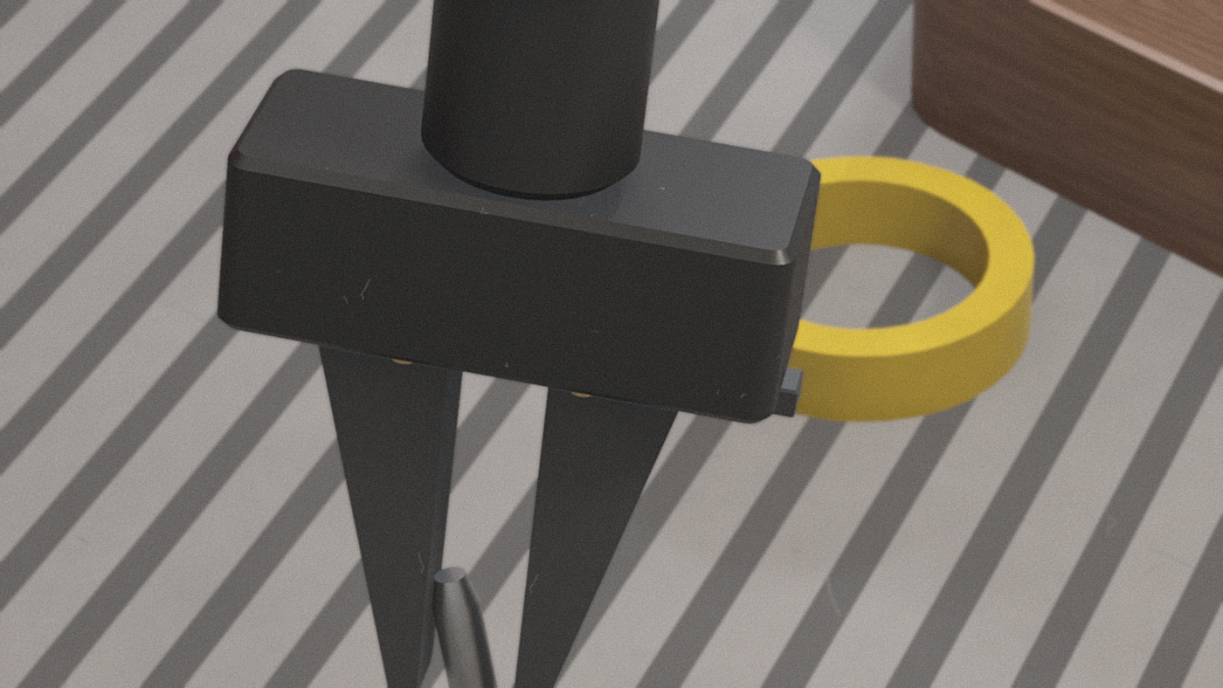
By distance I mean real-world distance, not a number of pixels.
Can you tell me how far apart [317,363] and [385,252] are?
0.463m

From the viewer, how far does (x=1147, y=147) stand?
3.975 feet

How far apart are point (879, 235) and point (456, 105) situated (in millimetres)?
522

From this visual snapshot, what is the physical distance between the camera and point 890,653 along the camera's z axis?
108.0cm

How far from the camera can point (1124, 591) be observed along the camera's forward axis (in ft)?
3.602

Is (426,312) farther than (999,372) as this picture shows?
No

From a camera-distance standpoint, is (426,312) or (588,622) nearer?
(426,312)

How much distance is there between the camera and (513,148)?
2.349 ft

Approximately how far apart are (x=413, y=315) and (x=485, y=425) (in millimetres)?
430

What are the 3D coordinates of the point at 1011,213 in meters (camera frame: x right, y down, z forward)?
(0.120, -0.039, 1.202)

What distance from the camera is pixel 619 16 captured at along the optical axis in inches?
27.86

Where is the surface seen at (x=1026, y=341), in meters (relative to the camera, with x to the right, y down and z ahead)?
(0.123, -0.001, 1.187)

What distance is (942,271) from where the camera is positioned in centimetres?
121.9

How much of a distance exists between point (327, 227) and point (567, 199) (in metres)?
0.044

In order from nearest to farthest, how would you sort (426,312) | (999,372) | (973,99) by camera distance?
(426,312), (999,372), (973,99)

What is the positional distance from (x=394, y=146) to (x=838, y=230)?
0.503 metres

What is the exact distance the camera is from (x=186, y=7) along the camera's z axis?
1.351m

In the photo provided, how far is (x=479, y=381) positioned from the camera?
118.1cm

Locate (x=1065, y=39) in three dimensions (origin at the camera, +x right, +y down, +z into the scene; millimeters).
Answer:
(138, -92, 1217)

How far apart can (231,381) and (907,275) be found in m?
0.208

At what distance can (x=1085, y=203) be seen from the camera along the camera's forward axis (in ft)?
4.079

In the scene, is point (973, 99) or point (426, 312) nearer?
point (426, 312)

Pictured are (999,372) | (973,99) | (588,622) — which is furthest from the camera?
(973,99)
